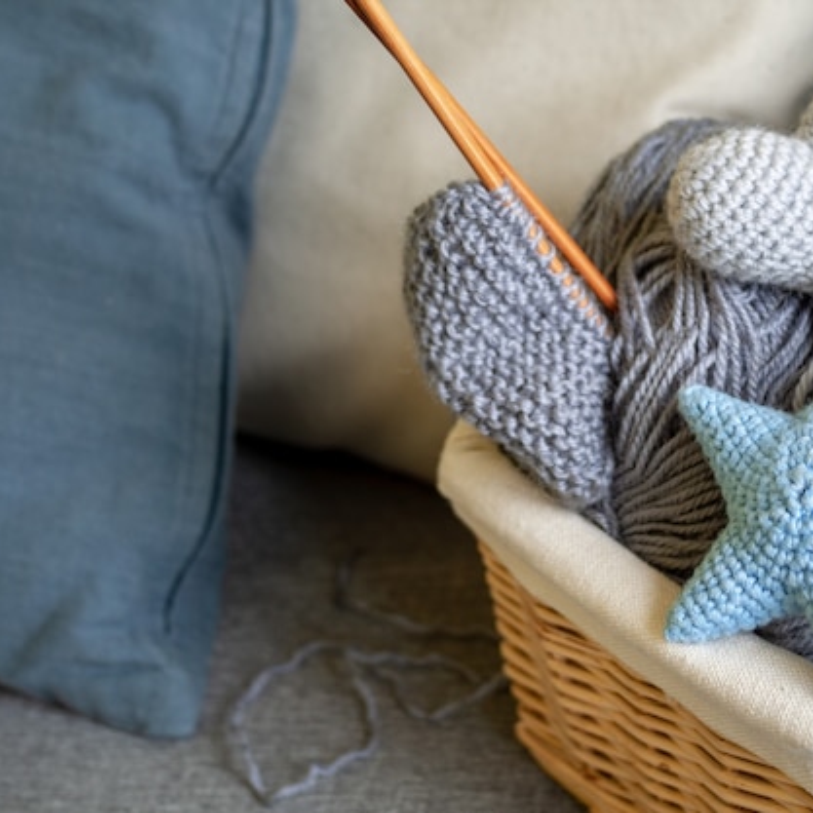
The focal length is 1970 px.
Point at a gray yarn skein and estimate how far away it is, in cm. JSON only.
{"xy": [683, 351], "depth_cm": 63.1}
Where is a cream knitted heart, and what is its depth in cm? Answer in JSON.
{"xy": [812, 190], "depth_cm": 61.0}
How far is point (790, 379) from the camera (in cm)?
63.6
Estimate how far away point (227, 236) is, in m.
0.813
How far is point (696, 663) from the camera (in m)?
0.590
